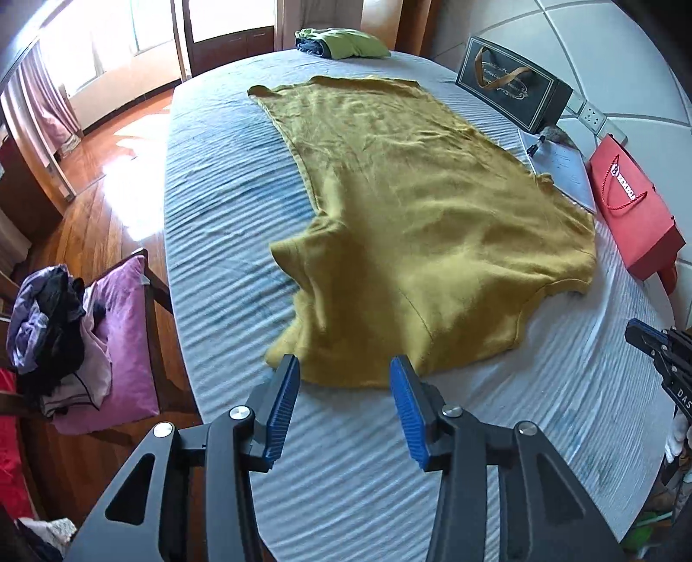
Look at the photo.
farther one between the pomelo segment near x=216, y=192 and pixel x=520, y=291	Not visible
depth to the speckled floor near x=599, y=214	Not found
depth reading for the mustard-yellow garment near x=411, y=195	26.0 cm
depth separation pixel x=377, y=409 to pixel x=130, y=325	27.8 cm
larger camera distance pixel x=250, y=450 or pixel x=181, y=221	Pixel x=181, y=221
